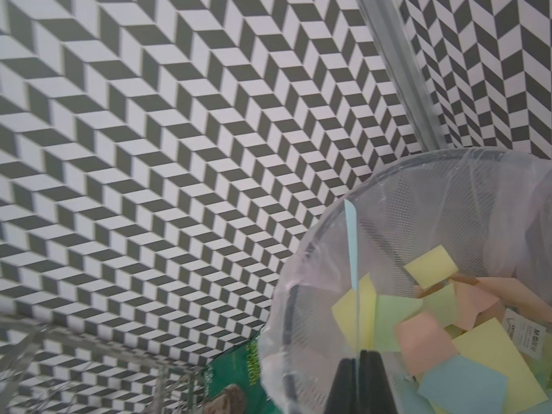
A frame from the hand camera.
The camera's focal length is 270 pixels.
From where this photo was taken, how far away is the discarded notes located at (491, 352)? about 8.9 inches
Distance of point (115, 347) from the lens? about 20.4 inches
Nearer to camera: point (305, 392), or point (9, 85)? point (305, 392)
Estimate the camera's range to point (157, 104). about 13.2 inches
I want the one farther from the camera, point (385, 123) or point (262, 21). point (385, 123)
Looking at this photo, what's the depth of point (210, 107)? about 13.6 inches
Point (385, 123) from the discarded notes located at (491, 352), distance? about 11.9 inches
